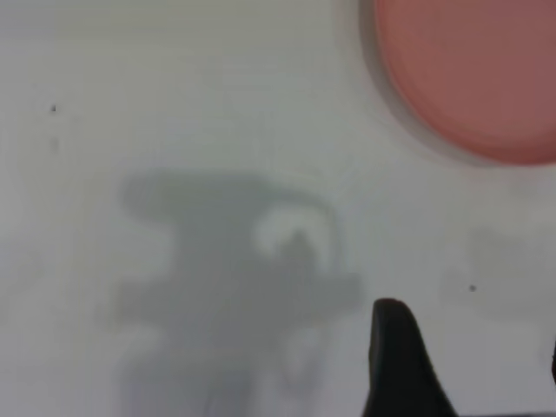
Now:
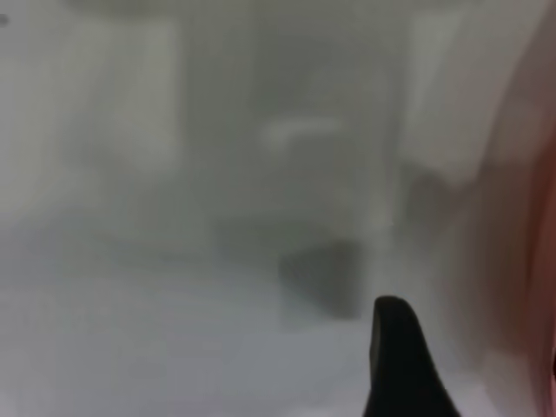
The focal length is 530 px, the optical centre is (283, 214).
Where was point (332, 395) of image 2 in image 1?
[316, 92]
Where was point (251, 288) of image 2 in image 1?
[287, 34]
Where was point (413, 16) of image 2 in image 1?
out of view
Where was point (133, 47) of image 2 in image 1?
out of view
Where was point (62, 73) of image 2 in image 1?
out of view
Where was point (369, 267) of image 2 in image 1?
[335, 32]
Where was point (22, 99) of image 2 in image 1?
out of view
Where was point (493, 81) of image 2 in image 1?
out of view
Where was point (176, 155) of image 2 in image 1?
out of view
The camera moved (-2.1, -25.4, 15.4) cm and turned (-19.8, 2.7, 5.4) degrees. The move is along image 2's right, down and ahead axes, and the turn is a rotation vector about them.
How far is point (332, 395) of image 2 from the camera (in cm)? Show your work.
In image 1: (316, 92)
Lens distortion: small
Without the rotation = (316, 92) rotated by (19.8, -2.7, -5.4) degrees = (271, -128)
Shift in y = -128 - 395 = -523 px
Pixels from centre = -128 - 214 = -342 px
Depth = (focal length × move down - pixels from centre × move ahead) / shift = (530 × (-25.4) - (-342) × 15.4) / (-523) = (-13462 - (-5266.8)) / (-523) = -8195.2 / (-523) = 15.7 cm
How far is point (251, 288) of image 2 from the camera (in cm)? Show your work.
In image 1: (287, 34)
Lens distortion: small
Without the rotation = (287, 34) rotated by (19.8, -2.7, -5.4) degrees = (229, -207)
Shift in y = -207 - 288 = -495 px
Pixels from centre = -207 - 214 = -421 px
Depth = (focal length × move down - pixels from centre × move ahead) / shift = (530 × (-25.4) - (-421) × 15.4) / (-495) = (-13462 - (-6483.4)) / (-495) = -6978.6 / (-495) = 14.1 cm
